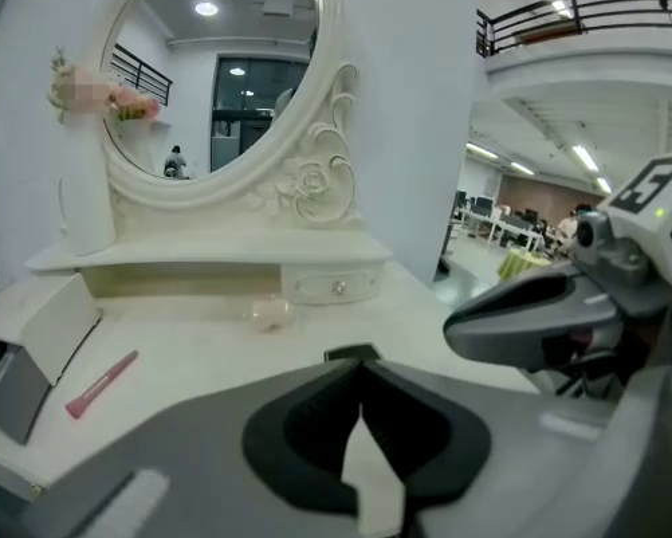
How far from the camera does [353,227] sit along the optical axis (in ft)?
1.39

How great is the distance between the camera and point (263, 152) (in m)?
0.31

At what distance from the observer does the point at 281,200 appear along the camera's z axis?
367 millimetres

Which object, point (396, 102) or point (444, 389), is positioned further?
point (396, 102)

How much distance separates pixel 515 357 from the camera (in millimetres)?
79

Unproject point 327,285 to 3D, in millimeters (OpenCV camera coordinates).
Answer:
(-13, 25, 315)

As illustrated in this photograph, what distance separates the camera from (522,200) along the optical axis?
3.59 meters

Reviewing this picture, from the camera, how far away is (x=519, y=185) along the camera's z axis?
11.767 feet

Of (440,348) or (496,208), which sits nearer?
(440,348)

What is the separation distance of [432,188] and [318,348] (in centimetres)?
46.7

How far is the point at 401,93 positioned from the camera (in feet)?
1.11

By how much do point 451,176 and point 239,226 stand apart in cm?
53.5

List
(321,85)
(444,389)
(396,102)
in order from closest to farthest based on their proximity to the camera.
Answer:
(444,389) < (321,85) < (396,102)

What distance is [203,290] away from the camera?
1.099 ft

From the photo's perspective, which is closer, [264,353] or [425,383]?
[425,383]

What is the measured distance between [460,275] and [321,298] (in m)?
2.63

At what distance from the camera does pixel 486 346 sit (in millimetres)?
94

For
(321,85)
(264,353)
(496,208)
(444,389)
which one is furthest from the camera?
(496,208)

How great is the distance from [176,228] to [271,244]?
0.21 m

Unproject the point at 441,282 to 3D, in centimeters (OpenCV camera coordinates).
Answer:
(122.8, 16.5, 216.3)

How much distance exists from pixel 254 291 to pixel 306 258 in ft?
0.43

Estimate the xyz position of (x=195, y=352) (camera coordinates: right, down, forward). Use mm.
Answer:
(-178, 105, 222)

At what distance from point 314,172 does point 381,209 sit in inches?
7.40
